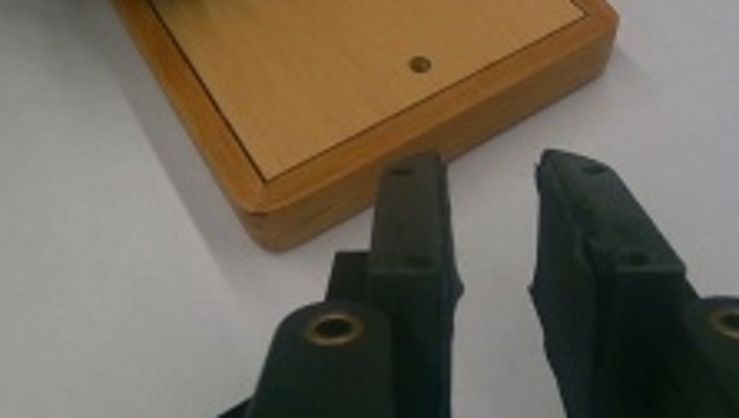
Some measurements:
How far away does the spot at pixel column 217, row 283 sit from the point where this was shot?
roughly 19cm
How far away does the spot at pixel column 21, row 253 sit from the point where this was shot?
roughly 20cm
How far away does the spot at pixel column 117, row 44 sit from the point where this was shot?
roughly 24cm
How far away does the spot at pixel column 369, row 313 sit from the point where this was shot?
roughly 7cm
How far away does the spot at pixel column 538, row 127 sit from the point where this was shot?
roughly 21cm
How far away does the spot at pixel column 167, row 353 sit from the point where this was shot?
roughly 18cm
